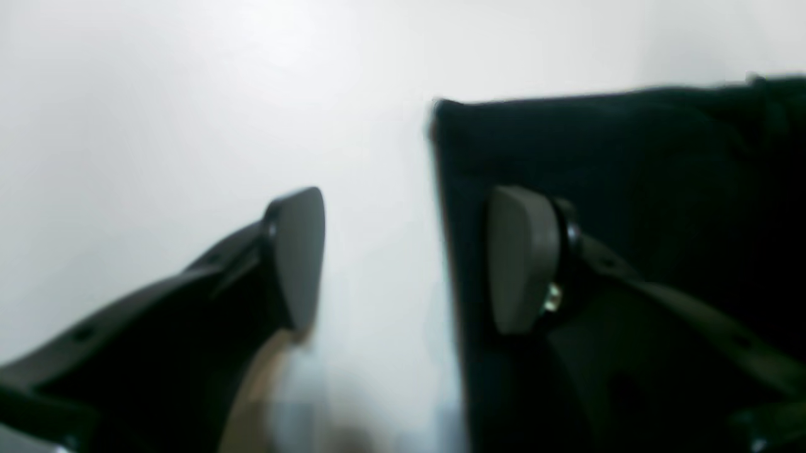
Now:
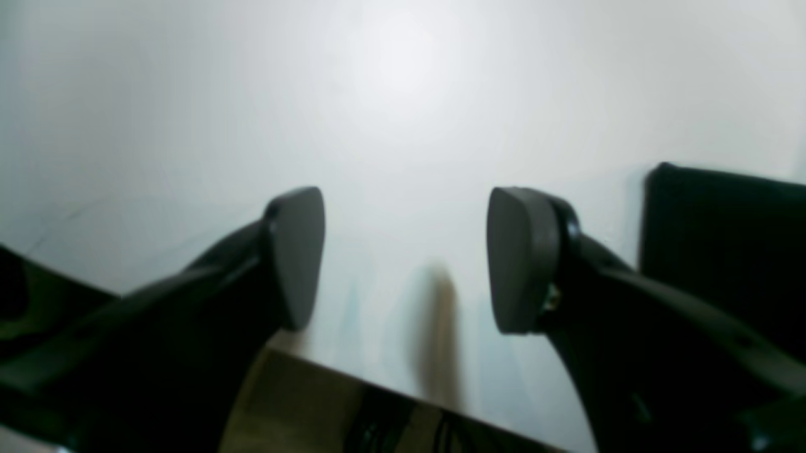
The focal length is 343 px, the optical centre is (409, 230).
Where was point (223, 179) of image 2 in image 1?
out of view
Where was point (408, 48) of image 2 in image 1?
out of view
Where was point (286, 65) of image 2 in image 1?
out of view
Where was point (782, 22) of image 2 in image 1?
out of view
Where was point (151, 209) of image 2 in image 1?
out of view
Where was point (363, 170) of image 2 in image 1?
out of view
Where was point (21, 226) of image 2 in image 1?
out of view
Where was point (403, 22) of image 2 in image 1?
out of view
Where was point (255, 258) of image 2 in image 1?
on the gripper
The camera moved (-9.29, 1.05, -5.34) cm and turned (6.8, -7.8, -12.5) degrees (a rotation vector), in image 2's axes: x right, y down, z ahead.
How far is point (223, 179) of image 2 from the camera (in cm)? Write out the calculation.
In image 1: out of view, so can't triangulate
Estimated depth ≈ 14.8 cm
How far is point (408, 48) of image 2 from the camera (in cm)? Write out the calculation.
In image 1: out of view, so can't triangulate
Estimated depth ≈ 15.8 cm
